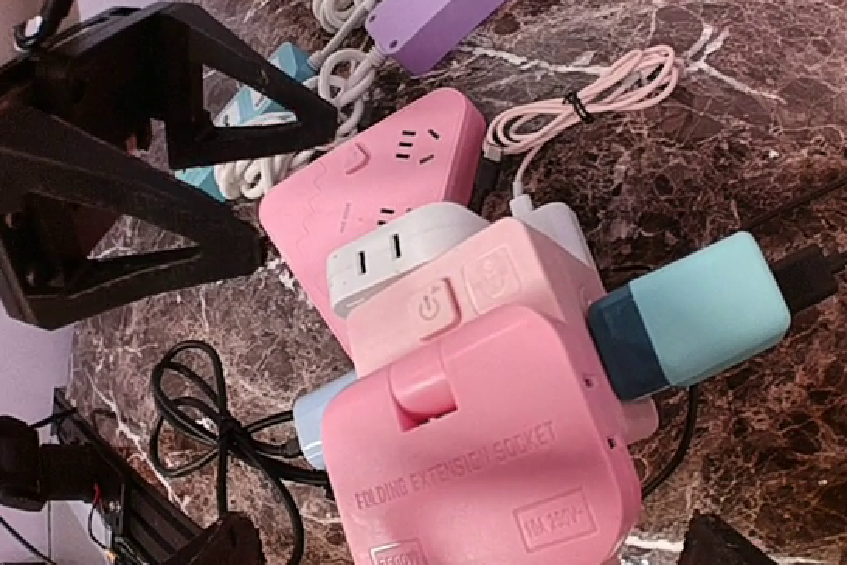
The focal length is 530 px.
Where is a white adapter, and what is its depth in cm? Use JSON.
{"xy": [428, 232], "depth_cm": 14.0}
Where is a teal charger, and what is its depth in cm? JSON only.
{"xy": [697, 317], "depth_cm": 11.2}
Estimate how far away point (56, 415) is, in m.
0.557
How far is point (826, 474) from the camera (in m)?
0.165
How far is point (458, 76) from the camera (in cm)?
29.8
